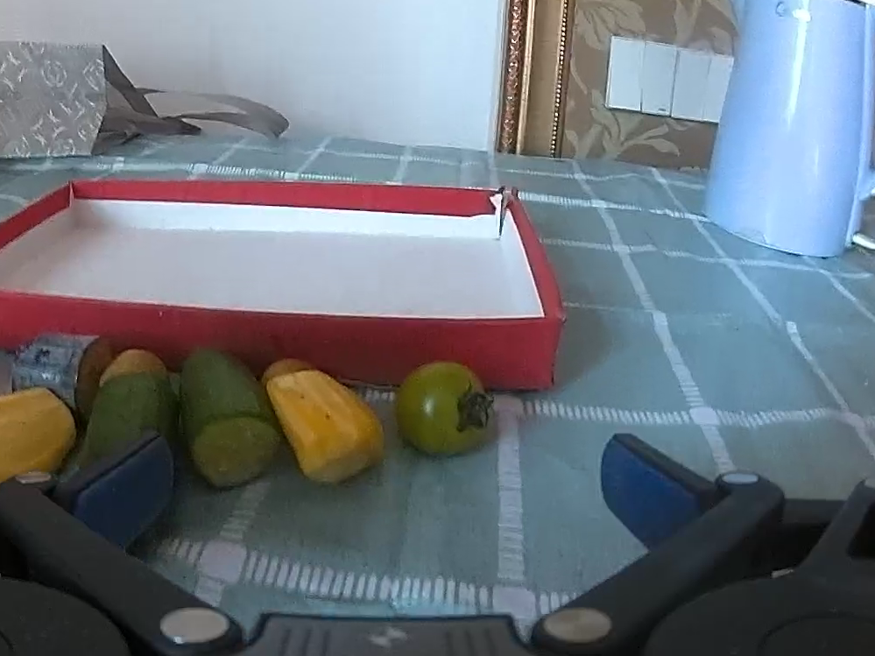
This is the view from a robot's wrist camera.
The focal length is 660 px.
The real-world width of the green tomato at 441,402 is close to 3.5 cm.
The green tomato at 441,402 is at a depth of 23.1 cm.
